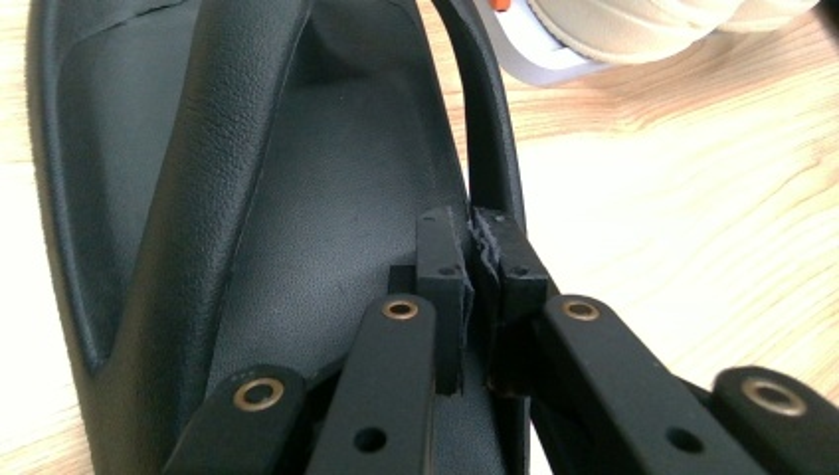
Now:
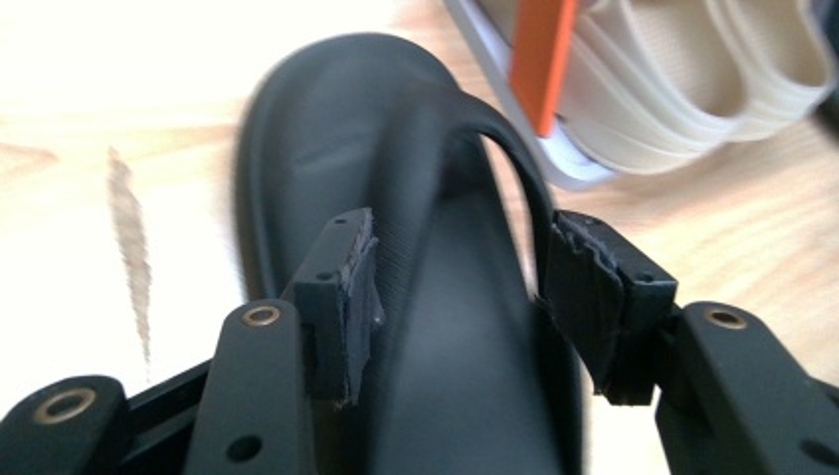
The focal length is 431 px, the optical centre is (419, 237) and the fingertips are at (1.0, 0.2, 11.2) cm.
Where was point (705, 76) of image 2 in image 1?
out of view
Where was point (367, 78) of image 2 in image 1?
out of view
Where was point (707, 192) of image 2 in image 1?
[699, 97]
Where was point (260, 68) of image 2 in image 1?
out of view
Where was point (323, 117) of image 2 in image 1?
out of view
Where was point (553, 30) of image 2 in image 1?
out of view
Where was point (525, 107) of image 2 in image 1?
out of view
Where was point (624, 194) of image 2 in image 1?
[601, 94]
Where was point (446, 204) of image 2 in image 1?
[360, 86]
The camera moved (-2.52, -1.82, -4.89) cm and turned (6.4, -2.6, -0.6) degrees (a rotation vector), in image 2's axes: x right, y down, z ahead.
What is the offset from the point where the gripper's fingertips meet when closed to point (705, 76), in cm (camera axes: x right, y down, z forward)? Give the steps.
In image 1: out of view, so can't triangulate
Depth ~ 22.9 cm
Right of the camera ~ 15.4 cm
Down from the camera ~ -8.7 cm
From the fingertips = (right, down, depth) - fingertips = (15.4, -8.7, 22.9) - (1.0, 0.2, 11.2) = (14.4, -8.9, 11.7) cm
Between the fingers? no
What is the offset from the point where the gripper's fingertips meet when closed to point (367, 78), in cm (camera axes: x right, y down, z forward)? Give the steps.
In image 1: out of view, so can't triangulate
Depth ~ 20.8 cm
Right of the camera = (x - centre x) * depth / focal length = (367 - 419) * 20.8 / 431 = -2.5 cm
Down from the camera = (y - centre y) * depth / focal length = (78 - 237) * 20.8 / 431 = -7.7 cm
From the fingertips = (right, down, depth) - fingertips = (-2.5, -7.7, 20.8) - (1.0, 0.2, 11.2) = (-3.5, -7.9, 9.6) cm
Between the fingers? no
